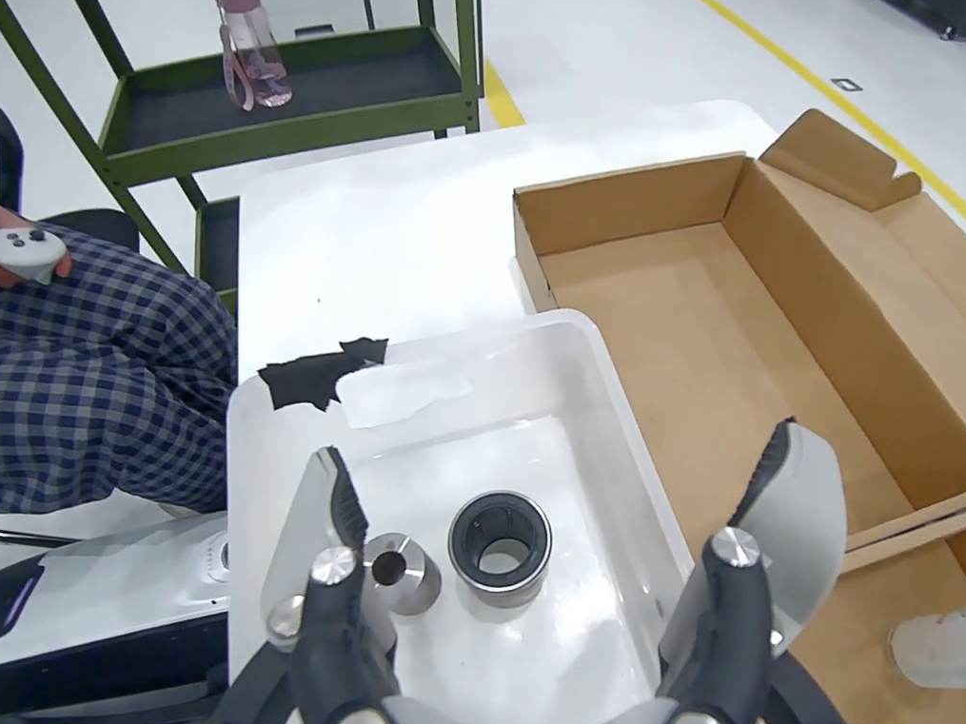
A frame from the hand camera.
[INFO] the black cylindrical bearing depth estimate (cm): 24.3
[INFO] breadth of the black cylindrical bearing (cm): 5.1
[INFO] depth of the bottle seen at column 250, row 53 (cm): 77.1
